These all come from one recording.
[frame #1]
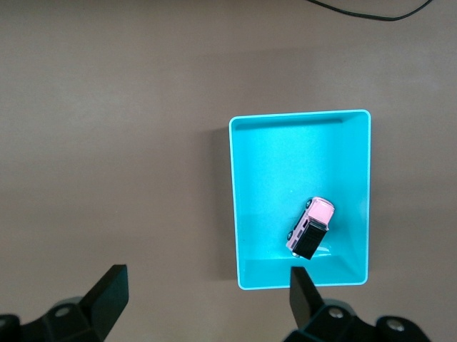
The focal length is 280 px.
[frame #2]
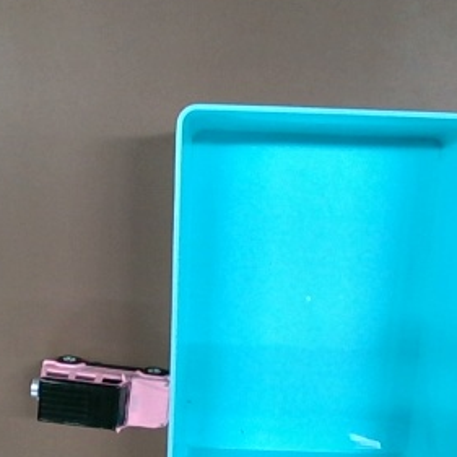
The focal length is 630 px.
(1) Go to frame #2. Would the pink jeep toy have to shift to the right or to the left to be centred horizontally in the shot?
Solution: Right
